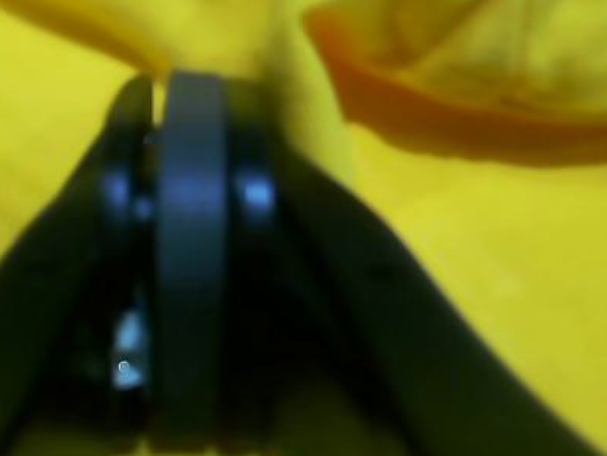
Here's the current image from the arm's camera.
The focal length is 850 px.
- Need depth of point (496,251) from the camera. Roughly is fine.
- About 0.15 m from the camera.
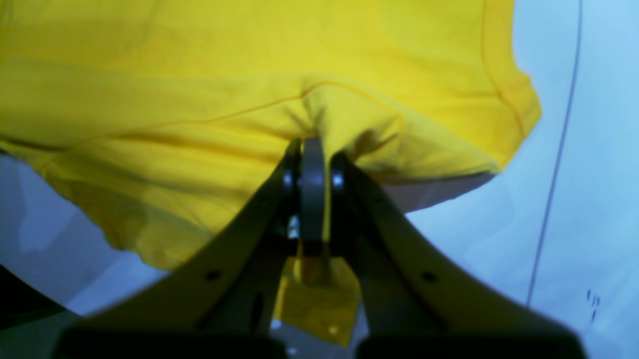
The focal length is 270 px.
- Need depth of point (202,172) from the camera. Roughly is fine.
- About 0.17 m from the camera.
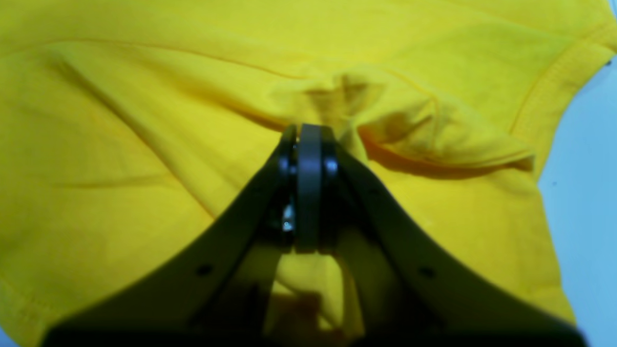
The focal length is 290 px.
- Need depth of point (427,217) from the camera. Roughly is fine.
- About 0.14 m from the camera.
